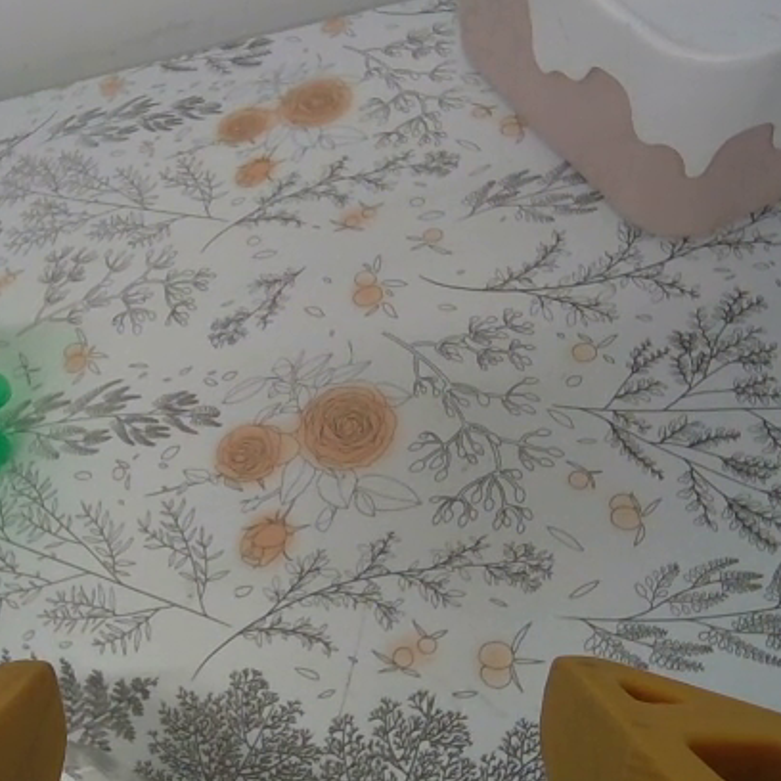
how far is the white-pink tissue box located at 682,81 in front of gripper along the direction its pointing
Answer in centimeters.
19.9 centimeters
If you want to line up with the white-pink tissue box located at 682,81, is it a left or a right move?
Right
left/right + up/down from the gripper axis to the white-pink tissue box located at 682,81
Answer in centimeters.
Right: 12.4 centimeters, then up: 6.4 centimeters
